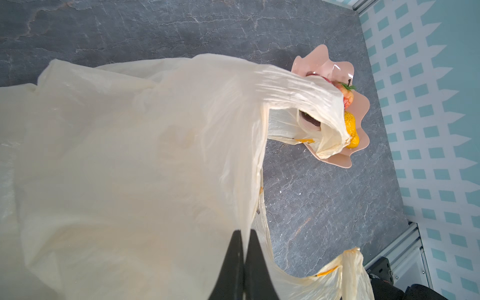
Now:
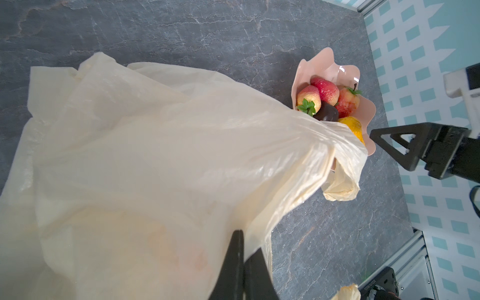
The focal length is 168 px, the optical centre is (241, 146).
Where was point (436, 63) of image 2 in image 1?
[428, 59]
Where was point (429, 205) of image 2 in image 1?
[424, 198]
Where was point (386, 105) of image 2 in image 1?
[381, 101]
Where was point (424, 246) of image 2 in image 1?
[419, 238]
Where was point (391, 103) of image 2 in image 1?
[386, 99]
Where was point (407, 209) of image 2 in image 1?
[402, 202]
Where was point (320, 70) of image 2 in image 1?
[315, 66]
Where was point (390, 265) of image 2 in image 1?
[385, 256]
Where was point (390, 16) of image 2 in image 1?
[385, 14]
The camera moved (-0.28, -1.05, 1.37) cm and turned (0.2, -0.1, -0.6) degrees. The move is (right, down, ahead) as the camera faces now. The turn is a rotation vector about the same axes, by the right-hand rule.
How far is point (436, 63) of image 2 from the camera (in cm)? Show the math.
Same point in image 1: (428, 59)
Lens distortion: small, but non-square pixels can throw off triangulation
Depth by eye: about 47.8 cm
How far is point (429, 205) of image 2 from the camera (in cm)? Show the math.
Same point in image 1: (424, 198)
Lens distortion: small
Without the rotation = (424, 198) rotated by (-0.2, 0.1, 0.6) degrees = (424, 201)
Shift in x = 424 - 429 = -5 px, too small to triangulate
Depth by eye: about 52.5 cm
